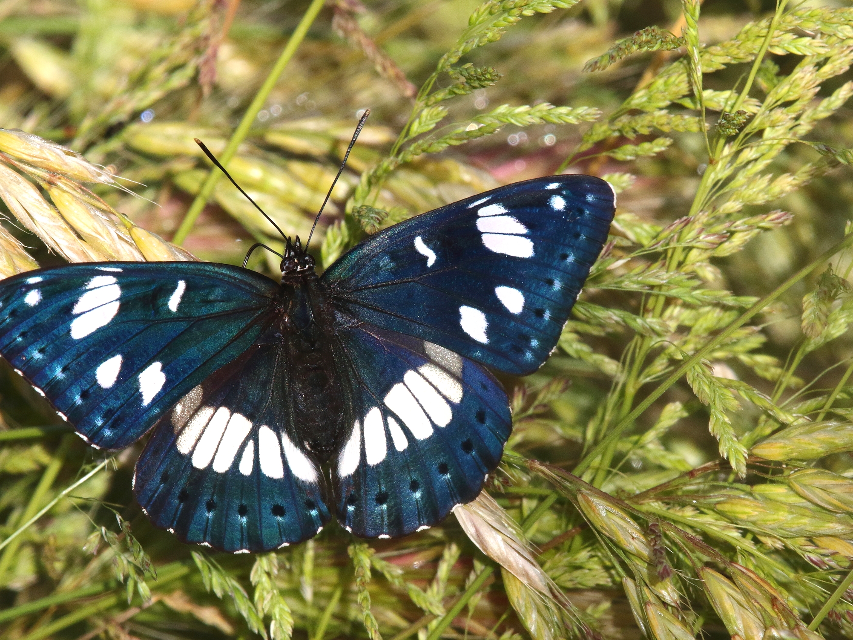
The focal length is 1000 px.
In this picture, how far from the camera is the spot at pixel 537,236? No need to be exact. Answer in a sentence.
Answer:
In this image, the depth of the spot at pixel 537,236 is roughly 8 cm.
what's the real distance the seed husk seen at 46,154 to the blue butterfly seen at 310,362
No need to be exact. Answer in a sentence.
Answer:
The 3D distance between the seed husk seen at 46,154 and the blue butterfly seen at 310,362 comes to 3 cm.
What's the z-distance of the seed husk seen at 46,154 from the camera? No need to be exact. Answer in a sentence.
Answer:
From the lens, the seed husk seen at 46,154 is about 7 cm away.
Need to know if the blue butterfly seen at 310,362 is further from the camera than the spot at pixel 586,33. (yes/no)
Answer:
no
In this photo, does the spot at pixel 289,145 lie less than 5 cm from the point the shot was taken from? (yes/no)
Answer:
no
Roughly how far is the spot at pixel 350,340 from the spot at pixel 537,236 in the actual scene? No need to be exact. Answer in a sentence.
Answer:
The direct distance between the spot at pixel 350,340 and the spot at pixel 537,236 works out to 2 cm.
